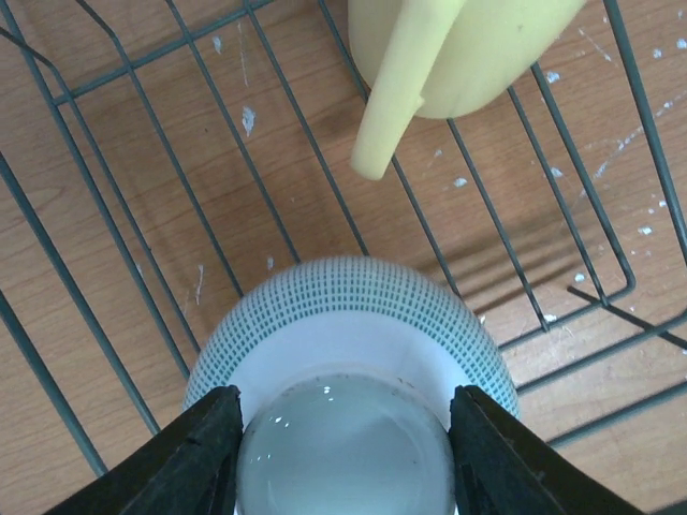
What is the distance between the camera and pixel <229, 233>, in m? Estimated at 0.211 m.
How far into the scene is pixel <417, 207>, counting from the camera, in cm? I'd say 20.8 cm.
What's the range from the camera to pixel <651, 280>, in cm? That's 21.5 cm.
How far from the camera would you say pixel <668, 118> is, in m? It's about 0.206 m away.
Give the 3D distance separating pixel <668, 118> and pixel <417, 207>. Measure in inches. Estimated: 5.2 in.
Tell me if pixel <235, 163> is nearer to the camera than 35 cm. yes
